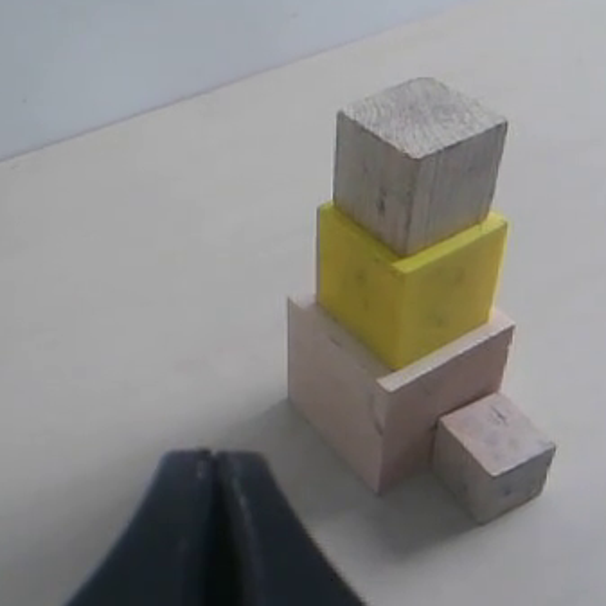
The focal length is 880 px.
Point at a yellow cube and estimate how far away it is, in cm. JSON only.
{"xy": [405, 304], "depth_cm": 35.0}
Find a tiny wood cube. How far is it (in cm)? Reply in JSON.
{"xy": [493, 457], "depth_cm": 38.9}
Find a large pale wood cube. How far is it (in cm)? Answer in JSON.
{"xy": [378, 416], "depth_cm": 38.2}
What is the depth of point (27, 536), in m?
0.409
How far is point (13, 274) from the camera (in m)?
0.547
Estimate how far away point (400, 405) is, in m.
0.378
